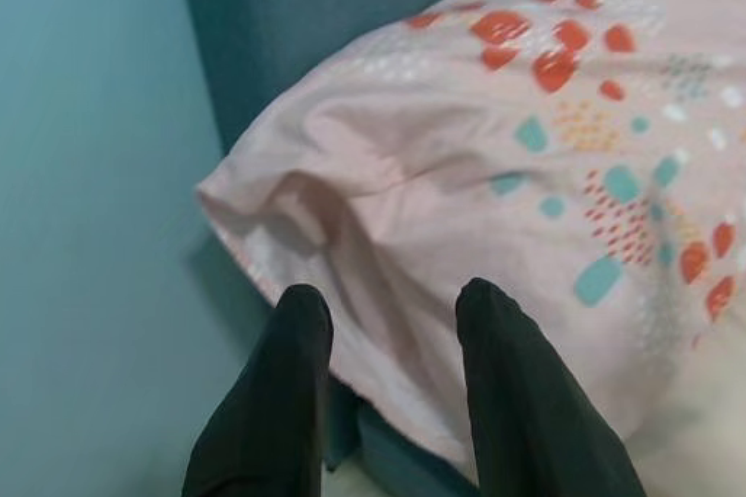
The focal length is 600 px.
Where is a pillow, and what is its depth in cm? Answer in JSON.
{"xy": [578, 135], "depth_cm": 40.6}
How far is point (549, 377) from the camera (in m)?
0.075
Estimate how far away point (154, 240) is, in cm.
51.6
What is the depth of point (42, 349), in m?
0.488
